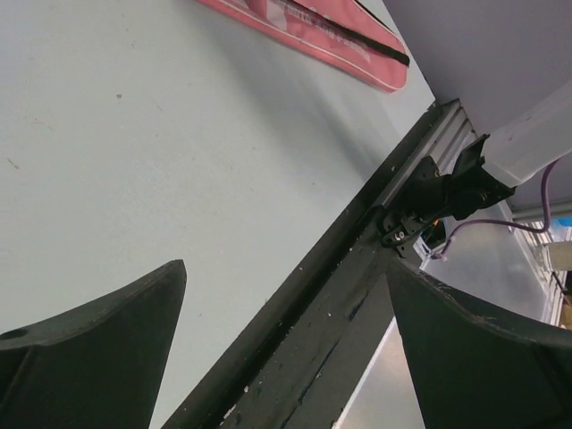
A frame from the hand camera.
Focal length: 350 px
**Question:** Which is the more faraway one, the spot at <256, 332> or the spot at <533, 36>?
**Answer:** the spot at <533, 36>

**Question:** Of the spot at <37, 67> and the spot at <435, 140>, which has the smaller depth?
**Answer:** the spot at <37, 67>

**Question:** Please report the distance between the lens and the spot at <288, 180>. In cm, please.
**Answer:** 42.2 cm

**Question:** What's the 3D distance the spot at <435, 140> to the spot at <401, 128>? In cm, please.
**Answer:** 10.0 cm

**Question:** Nearer to camera: the spot at <401, 128>, or the spot at <517, 298>?
**Answer:** the spot at <401, 128>

